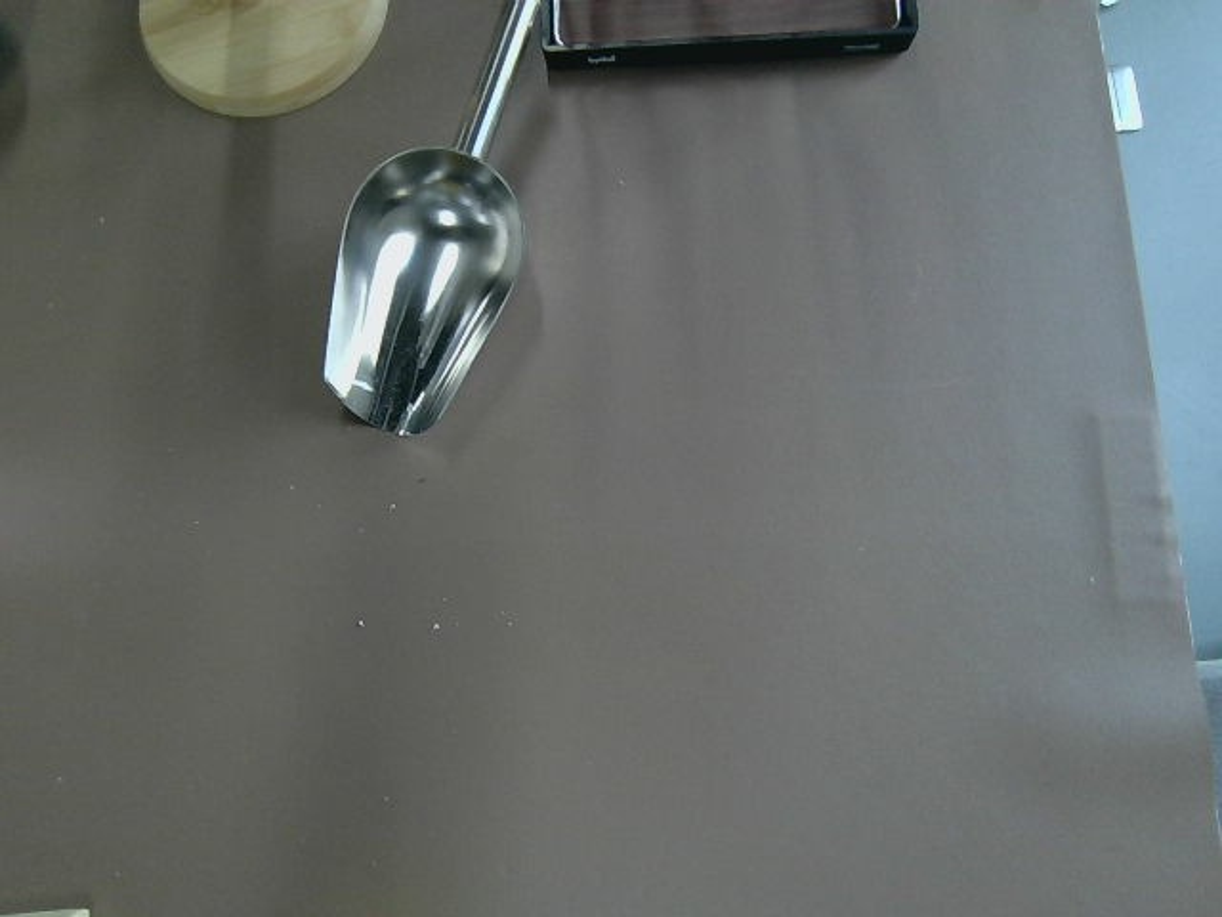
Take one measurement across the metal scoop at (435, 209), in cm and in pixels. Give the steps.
Actual size: about 8.8 cm
Edges: (358, 192), (522, 230)
Apparent size = sqrt((522 - 358)^2 + (230 - 192)^2) = 168 px
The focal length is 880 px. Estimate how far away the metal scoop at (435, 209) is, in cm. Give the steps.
Distance = focal length * actual size / apparent size = 880 * 8.8 / 168 = 46.1 cm
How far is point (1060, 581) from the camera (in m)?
0.443
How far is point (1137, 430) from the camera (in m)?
0.455
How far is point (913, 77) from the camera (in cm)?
49.9
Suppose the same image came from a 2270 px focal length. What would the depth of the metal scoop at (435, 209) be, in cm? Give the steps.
Distance = focal length * actual size / apparent size = 2270 * 8.8 / 168 = 118.9 cm
